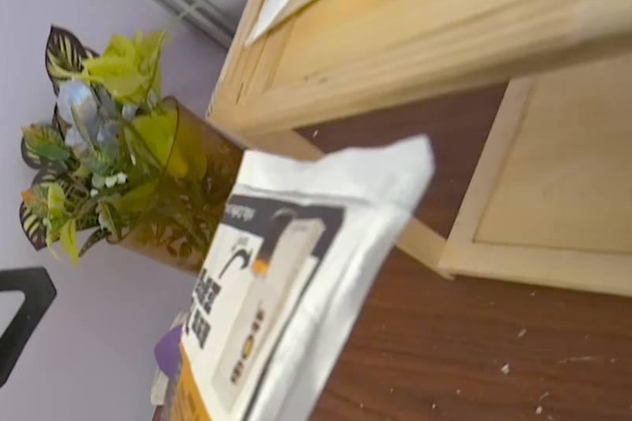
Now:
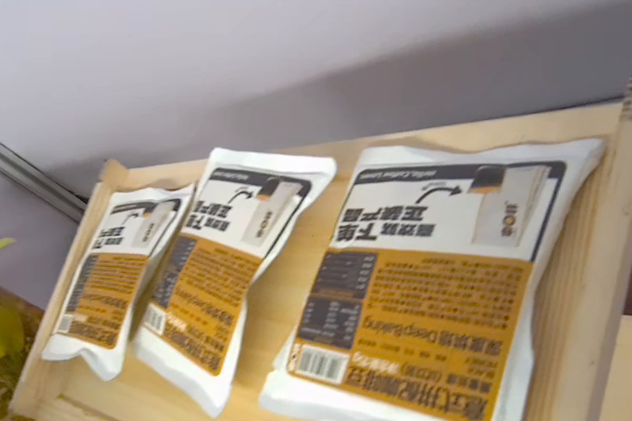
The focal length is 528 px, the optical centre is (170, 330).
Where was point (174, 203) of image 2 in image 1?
out of view
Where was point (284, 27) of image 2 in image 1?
out of view
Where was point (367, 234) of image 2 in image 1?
out of view
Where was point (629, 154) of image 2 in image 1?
out of view
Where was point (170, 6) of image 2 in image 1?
out of view
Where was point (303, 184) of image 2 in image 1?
out of view
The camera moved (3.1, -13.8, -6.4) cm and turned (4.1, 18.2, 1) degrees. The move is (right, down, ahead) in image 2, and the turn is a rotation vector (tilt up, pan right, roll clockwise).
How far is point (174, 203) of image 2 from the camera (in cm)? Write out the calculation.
Match in image 1: out of view, so can't triangulate
Depth ≈ 31.3 cm
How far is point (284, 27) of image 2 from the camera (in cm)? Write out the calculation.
Match in image 1: out of view, so can't triangulate
Depth ≈ 39.8 cm
